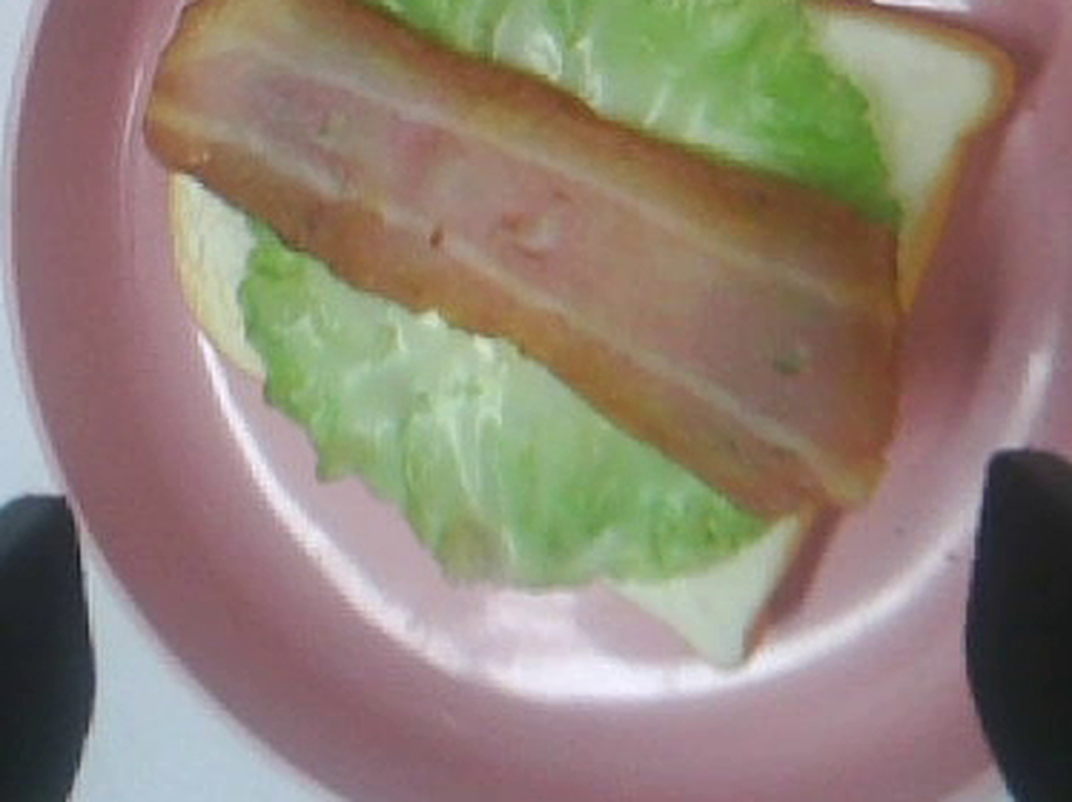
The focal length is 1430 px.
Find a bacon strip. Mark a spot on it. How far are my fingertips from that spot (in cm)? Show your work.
Where the fingertips would meet: at (503, 578), depth ≈ 12.0 cm
Bacon strip: at (709, 299), depth ≈ 21.6 cm
Forward = object depth − fingertip depth = 21.6 − 12.0 = 9.6 cm
Right of the fingertips ≈ 3.1 cm
Down from the fingertips ≈ -1.7 cm
Total distance = √(forward² + right² + down²) = √(9.6² + 3.1² + (-1.7)²) = 10.2 cm
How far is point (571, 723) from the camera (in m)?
0.259
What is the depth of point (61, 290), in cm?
27.1
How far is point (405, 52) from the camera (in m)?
0.232
